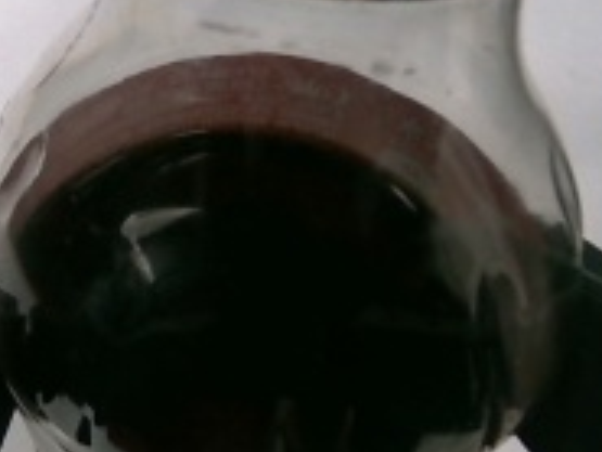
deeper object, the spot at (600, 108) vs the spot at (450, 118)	spot at (600, 108)
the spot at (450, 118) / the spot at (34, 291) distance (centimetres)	4.4
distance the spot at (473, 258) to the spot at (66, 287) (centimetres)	4.0
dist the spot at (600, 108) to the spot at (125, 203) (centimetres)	26.0
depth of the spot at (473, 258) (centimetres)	7.2
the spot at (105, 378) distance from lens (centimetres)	6.8
